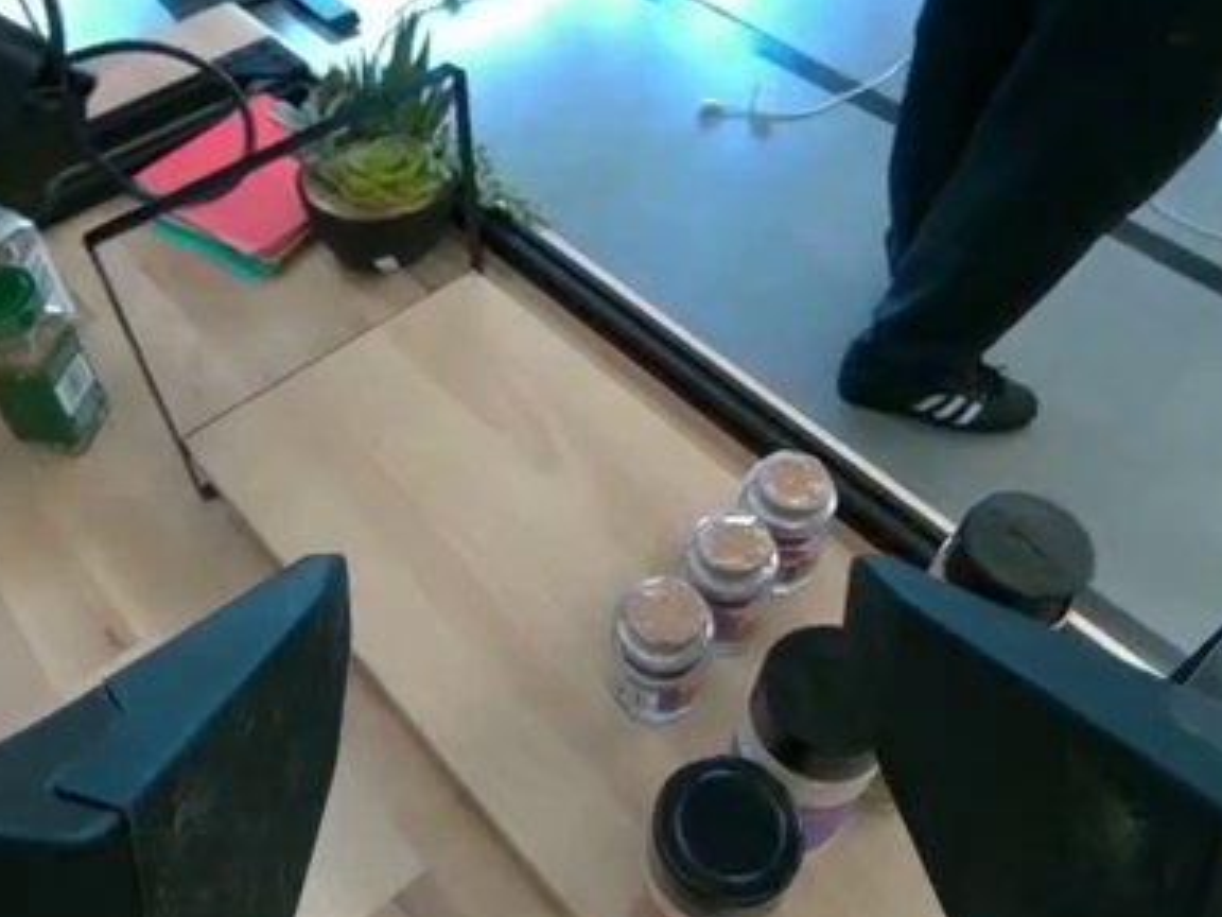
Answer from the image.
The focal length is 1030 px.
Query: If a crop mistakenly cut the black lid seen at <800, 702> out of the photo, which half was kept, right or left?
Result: left
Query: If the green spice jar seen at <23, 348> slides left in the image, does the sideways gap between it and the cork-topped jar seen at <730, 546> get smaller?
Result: no
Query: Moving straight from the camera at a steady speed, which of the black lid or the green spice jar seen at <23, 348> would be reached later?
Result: the green spice jar
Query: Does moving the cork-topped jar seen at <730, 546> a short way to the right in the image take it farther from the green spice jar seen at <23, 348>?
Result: yes
